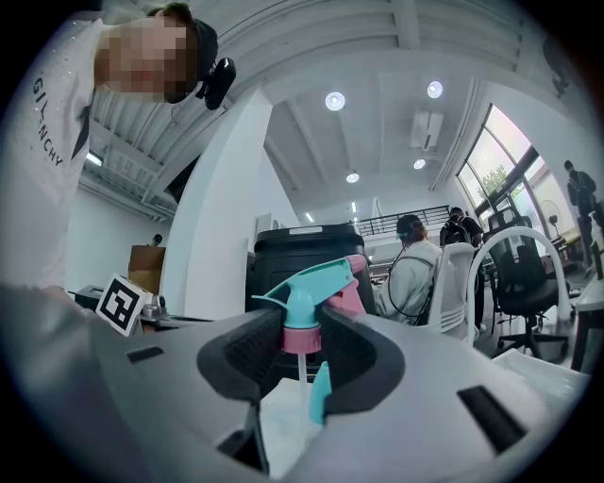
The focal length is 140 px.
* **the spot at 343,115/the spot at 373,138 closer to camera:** the spot at 343,115
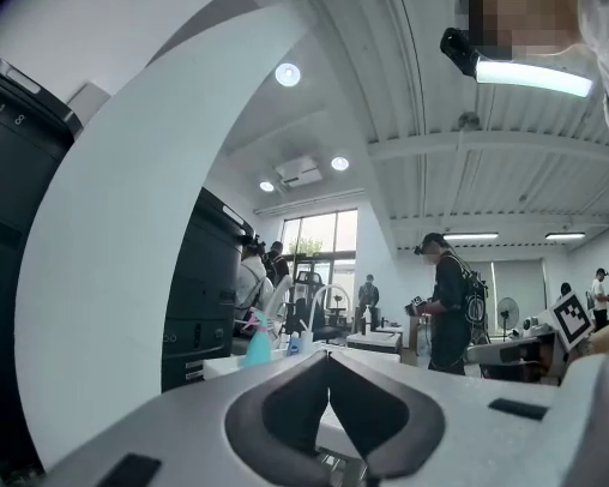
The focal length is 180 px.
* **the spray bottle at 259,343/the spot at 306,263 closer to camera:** the spray bottle at 259,343
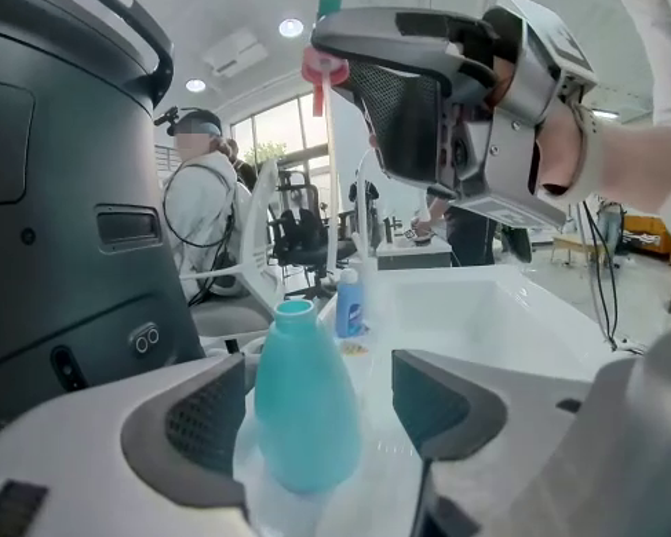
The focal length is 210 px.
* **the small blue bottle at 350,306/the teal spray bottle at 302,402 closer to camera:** the teal spray bottle
